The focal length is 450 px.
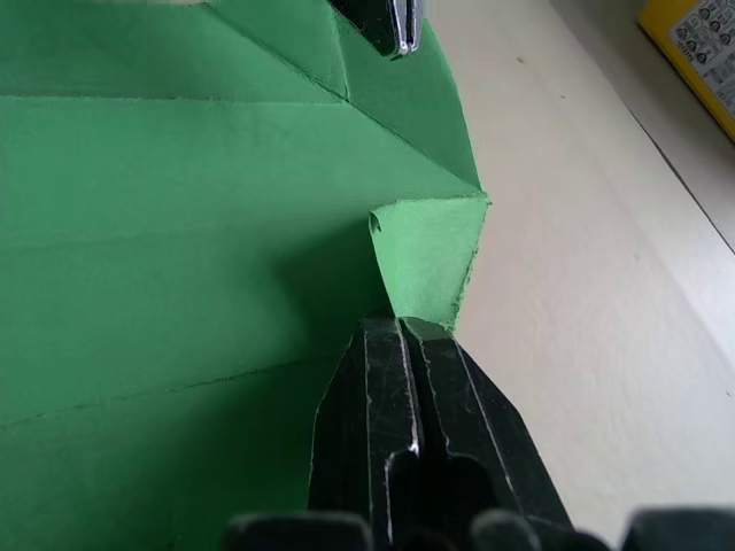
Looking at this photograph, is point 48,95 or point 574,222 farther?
point 574,222

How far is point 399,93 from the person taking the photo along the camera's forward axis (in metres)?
0.133

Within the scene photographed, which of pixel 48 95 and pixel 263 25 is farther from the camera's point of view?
pixel 263 25

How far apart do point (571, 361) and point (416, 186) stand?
62 mm

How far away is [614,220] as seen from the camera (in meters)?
0.152

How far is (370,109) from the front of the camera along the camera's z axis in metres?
0.130

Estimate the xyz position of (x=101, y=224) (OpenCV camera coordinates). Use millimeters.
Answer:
(-59, -11, 99)

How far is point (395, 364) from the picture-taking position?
7.2 cm

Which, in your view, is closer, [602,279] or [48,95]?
[48,95]

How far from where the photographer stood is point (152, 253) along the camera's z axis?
9.9cm

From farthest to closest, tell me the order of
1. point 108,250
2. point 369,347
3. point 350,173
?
point 350,173
point 108,250
point 369,347

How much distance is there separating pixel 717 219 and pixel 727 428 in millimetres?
90

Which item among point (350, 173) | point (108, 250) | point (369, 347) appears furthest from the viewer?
point (350, 173)

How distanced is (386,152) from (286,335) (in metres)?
0.059

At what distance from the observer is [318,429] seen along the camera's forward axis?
0.065 metres

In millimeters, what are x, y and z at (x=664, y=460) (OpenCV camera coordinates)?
(77, 49, 115)

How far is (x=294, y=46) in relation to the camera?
0.434 feet

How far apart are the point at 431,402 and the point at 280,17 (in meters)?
0.123

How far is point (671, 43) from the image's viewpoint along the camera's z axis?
0.765 feet

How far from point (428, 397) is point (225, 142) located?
0.085 metres

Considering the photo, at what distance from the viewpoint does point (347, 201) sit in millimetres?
117

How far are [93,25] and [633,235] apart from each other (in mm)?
174

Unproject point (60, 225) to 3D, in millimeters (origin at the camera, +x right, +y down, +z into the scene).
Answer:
(-66, -10, 95)
